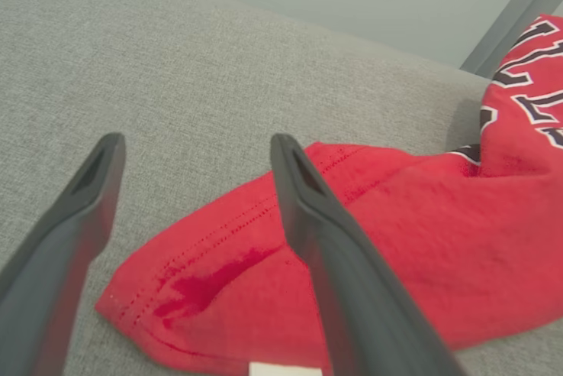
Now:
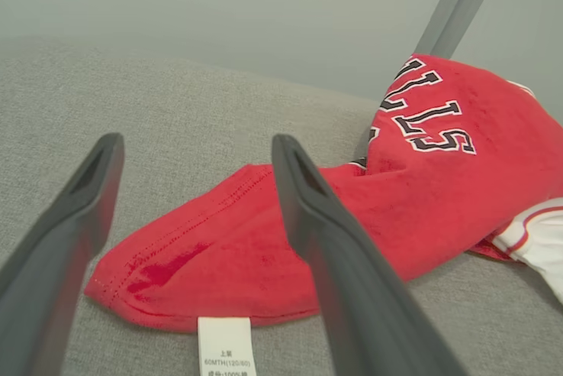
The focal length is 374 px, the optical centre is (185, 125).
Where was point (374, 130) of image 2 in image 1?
[488, 111]
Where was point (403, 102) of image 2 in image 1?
[527, 77]
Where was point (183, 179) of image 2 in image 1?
[231, 154]
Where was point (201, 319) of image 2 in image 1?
[254, 366]
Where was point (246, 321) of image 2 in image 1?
[316, 374]
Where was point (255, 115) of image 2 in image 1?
[322, 77]
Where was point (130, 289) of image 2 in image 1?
[157, 312]
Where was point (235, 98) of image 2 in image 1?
[297, 54]
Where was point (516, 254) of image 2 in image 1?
out of view
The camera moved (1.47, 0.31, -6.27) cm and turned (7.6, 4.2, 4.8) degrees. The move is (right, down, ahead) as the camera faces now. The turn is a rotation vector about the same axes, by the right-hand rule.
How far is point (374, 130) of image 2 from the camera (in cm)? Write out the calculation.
Match in image 1: (488, 111)
Lens distortion: too large to triangulate
Depth ≈ 29.1 cm
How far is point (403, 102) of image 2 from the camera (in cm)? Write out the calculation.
Match in image 1: (527, 77)
Lens distortion: too large to triangulate
Depth ≈ 30.5 cm
